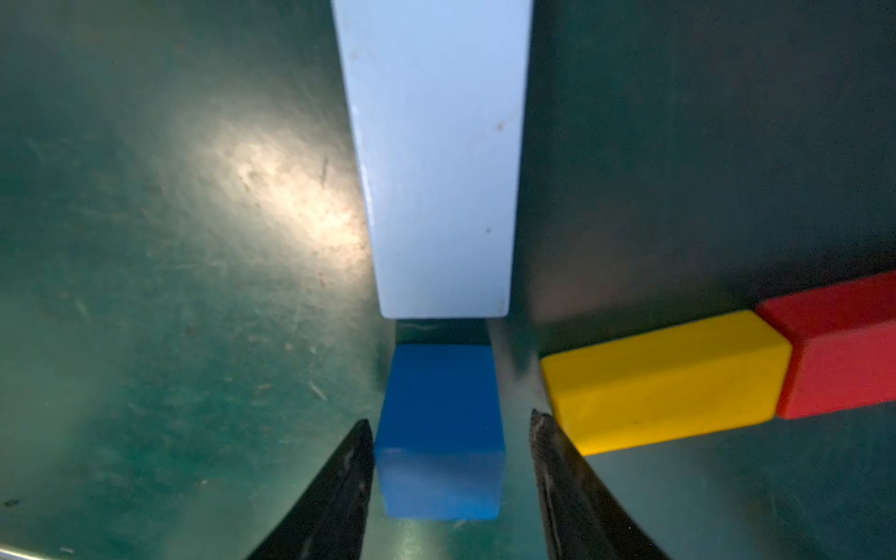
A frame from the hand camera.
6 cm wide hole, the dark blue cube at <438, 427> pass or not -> Yes.
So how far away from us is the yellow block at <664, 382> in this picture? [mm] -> 81 mm.
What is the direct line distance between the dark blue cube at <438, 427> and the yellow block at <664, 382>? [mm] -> 59 mm.
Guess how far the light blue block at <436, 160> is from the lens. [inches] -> 2.2 in.
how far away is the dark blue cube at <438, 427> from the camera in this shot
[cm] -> 7.4 cm.
